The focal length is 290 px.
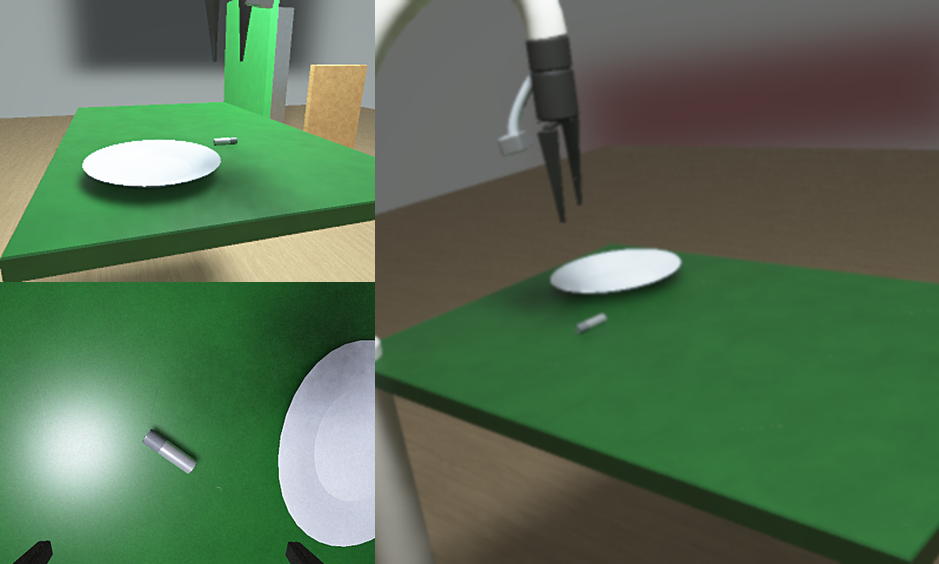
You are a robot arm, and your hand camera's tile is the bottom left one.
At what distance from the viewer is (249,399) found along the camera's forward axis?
265mm

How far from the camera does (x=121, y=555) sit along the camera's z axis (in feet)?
0.911

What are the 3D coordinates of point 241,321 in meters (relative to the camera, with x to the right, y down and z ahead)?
(0.050, -0.092, 0.255)

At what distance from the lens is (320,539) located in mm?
266

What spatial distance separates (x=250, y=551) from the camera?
0.940 feet

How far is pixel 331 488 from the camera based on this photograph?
0.279 meters

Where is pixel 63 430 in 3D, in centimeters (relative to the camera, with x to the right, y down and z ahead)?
(-11.5, 0.7, 25.7)

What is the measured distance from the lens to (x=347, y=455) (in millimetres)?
275

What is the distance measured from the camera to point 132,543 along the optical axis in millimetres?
277

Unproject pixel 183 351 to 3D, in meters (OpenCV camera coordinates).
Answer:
(-0.003, -0.063, 0.256)

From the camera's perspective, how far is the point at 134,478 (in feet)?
0.878

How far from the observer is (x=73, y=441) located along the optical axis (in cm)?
25.9
